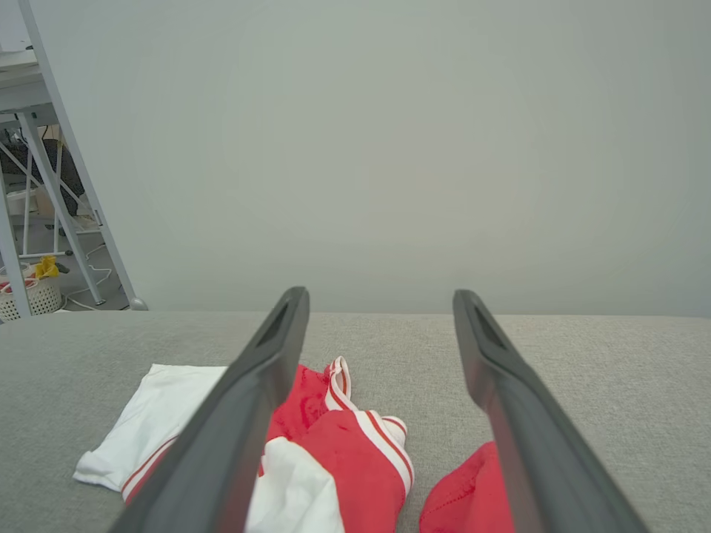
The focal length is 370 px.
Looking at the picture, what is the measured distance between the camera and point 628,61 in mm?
443

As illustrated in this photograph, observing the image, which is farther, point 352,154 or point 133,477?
point 352,154

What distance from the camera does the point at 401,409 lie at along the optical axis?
0.981 feet

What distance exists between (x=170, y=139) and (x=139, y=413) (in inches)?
20.21

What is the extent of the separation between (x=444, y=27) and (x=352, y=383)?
47.2 centimetres

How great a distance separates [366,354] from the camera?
37.5 centimetres

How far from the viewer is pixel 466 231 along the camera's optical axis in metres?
0.588

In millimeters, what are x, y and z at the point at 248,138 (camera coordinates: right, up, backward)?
(-181, 217, -620)

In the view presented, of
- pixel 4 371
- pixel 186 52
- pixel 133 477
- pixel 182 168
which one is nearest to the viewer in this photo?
pixel 133 477

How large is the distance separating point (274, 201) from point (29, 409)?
0.434 m

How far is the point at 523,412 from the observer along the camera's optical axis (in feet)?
0.225

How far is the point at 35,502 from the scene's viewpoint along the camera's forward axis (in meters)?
0.252

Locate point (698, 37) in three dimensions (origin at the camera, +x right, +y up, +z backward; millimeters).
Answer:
(423, 284, -413)

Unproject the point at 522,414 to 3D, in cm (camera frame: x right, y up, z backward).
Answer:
(3.2, -2.8, -6.9)

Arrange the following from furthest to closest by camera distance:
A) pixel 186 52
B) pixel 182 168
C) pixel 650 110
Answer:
pixel 182 168, pixel 186 52, pixel 650 110

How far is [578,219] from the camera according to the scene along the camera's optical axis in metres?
0.537

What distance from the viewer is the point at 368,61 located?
52.4 cm

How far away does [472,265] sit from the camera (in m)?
0.609

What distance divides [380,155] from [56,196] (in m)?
1.351

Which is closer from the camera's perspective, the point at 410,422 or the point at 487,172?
the point at 410,422

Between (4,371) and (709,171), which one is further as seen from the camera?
(709,171)

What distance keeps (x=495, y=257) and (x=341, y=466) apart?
0.470 m

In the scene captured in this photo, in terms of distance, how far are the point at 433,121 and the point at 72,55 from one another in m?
0.644
